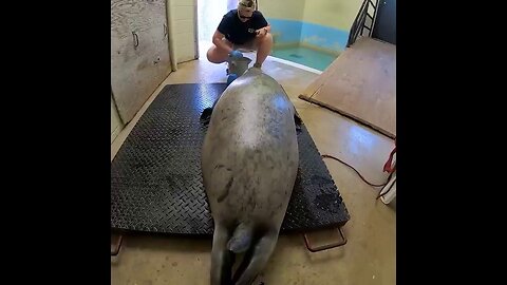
Question: I'd like the distance from the camera to the man's black t-shirt.
Answer: about 4.58 m

